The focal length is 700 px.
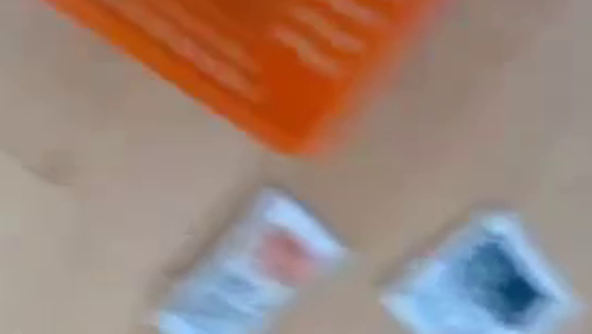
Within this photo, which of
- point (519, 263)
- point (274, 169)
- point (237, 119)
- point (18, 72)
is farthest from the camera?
point (519, 263)

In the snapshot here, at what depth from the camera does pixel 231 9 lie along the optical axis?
0.201m

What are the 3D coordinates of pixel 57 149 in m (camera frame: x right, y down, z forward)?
(-0.075, -0.006, 0.212)

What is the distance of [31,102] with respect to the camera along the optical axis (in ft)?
0.675

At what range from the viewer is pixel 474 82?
22.7cm

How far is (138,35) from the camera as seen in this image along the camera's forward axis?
152 mm

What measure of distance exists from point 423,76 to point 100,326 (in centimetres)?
13.4

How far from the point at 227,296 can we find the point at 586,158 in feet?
0.402

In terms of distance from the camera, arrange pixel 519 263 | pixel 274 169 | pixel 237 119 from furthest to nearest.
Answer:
pixel 519 263 → pixel 274 169 → pixel 237 119

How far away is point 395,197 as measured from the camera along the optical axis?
0.235 meters

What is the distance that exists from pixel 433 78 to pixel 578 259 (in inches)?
3.30

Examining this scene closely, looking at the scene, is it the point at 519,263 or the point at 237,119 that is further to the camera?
the point at 519,263

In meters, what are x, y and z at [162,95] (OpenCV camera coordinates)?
(-0.041, -0.022, 0.212)

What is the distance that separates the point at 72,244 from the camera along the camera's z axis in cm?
22.2

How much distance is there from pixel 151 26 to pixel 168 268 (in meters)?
0.098

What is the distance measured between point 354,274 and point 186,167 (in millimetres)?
69

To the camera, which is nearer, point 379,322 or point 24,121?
point 24,121

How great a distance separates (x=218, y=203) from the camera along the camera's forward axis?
22.6 centimetres

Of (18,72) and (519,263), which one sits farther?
(519,263)

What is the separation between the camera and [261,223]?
0.754 ft

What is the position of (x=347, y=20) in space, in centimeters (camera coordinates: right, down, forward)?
(1.1, -3.4, 17.6)

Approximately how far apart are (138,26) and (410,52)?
95 mm

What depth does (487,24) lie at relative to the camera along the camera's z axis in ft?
0.730
